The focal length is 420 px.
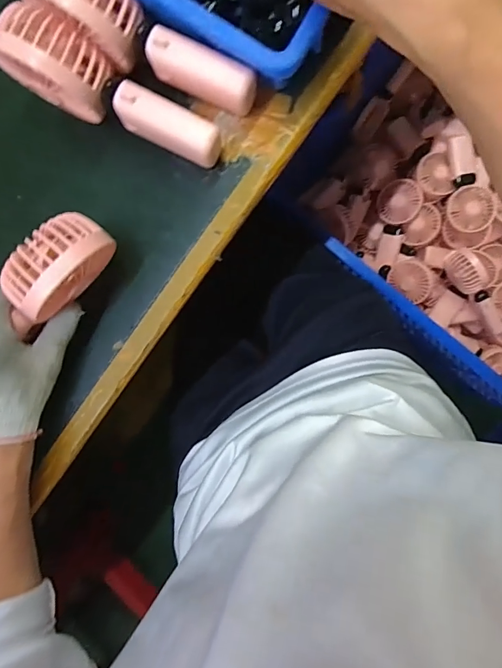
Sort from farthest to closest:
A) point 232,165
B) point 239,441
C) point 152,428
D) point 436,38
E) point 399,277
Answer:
point 152,428 → point 399,277 → point 239,441 → point 232,165 → point 436,38

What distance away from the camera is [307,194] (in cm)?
90.3

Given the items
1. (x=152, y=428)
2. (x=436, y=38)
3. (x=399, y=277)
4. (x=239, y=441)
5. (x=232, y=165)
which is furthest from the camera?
(x=152, y=428)

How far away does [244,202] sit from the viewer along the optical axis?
1.201ft

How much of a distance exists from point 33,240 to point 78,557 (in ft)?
3.110

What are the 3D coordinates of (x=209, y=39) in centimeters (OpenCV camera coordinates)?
(-3.0, -21.5, 30.7)

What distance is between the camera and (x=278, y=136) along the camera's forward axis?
35.8 cm

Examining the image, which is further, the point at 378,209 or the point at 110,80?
the point at 378,209

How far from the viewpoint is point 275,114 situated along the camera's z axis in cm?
35.7

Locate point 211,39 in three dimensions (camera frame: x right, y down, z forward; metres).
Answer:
(-0.029, -0.214, 0.307)

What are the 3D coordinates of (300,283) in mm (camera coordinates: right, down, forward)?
(75, -77, 639)

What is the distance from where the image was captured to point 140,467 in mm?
1108

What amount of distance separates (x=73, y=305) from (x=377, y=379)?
1.041ft

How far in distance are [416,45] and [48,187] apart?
34.2 centimetres

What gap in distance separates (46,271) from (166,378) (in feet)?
2.848

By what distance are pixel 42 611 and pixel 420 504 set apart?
1.124ft

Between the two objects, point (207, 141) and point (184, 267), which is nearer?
point (207, 141)

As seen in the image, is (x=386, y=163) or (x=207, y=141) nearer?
(x=207, y=141)

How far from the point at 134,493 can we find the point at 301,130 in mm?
996

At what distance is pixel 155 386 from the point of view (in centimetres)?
115.0

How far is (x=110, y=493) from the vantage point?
3.534 feet

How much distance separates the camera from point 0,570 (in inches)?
14.33

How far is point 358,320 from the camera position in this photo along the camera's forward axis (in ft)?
1.770
